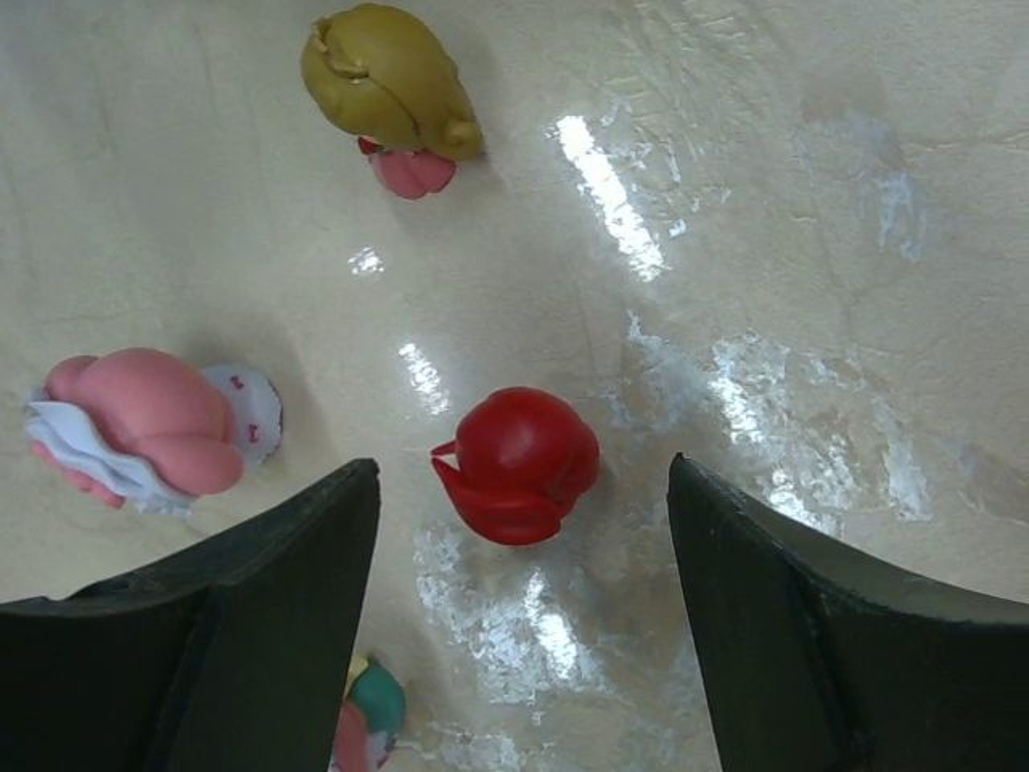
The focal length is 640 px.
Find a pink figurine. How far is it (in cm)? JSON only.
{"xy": [148, 430], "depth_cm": 15.7}
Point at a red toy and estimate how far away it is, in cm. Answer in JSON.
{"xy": [526, 451], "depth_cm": 13.9}
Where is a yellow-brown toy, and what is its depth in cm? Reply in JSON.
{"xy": [380, 76], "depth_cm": 15.0}
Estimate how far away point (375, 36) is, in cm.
15.0
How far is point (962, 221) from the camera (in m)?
0.17
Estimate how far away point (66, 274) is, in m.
0.23
